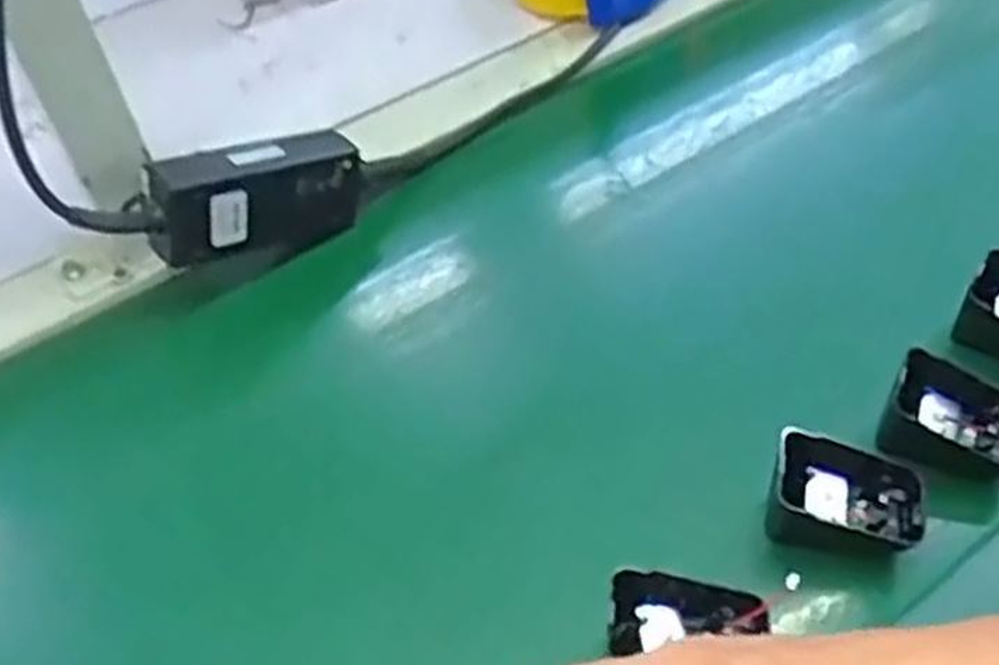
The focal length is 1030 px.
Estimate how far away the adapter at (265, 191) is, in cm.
56.4
